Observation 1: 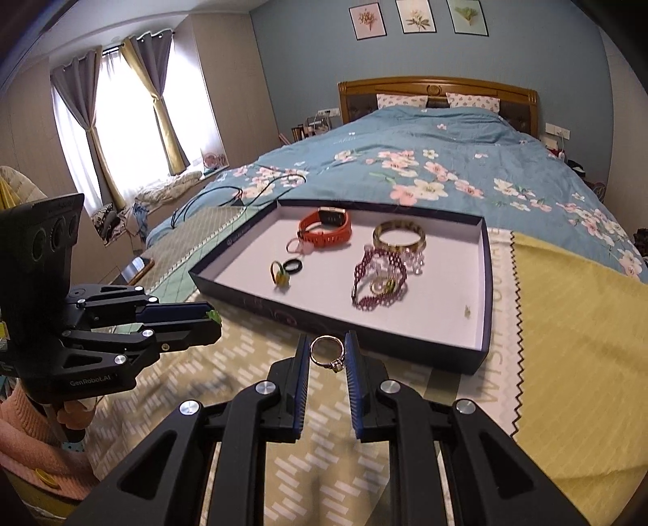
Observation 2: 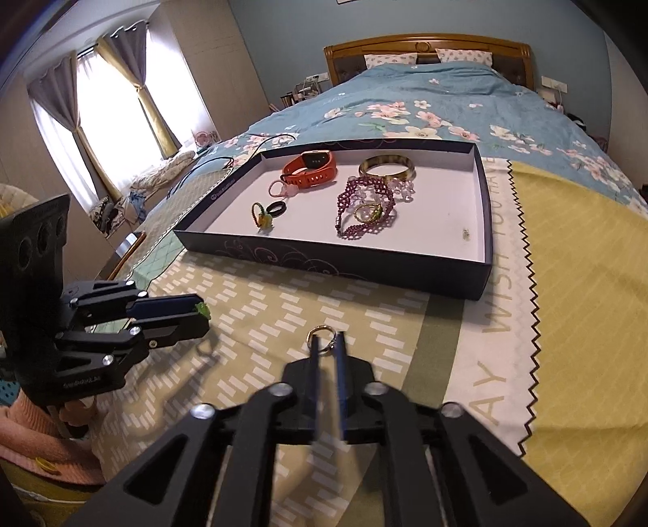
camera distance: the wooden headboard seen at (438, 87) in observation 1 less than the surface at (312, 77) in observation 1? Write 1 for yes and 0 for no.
1
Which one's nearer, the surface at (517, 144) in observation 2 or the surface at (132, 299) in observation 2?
surface at (132, 299) in observation 2
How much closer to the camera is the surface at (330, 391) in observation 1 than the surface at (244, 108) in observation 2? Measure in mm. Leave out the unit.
1945
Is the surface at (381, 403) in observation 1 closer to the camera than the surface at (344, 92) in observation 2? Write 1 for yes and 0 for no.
1
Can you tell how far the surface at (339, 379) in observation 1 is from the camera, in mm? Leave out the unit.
169
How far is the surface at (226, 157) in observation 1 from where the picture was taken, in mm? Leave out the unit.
2159
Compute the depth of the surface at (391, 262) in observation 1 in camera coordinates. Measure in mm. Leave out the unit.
233
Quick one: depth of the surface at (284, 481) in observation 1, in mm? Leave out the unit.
116
